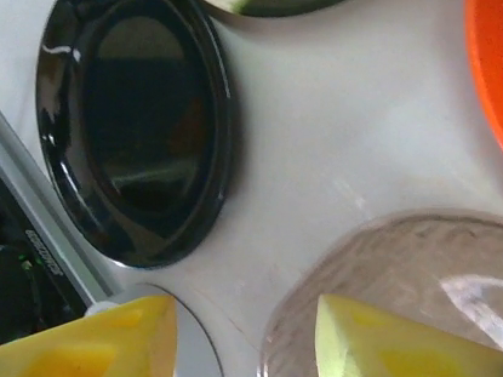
Prompt: The smoky plate near (461, 295) would linger in the frame longest under a pan in which direction, left or right?
Response: right

Prompt: For a person standing where the camera is and facing the same way, which hand, left or right, is farther from the smoky plate near (461, 295)?
Response: left

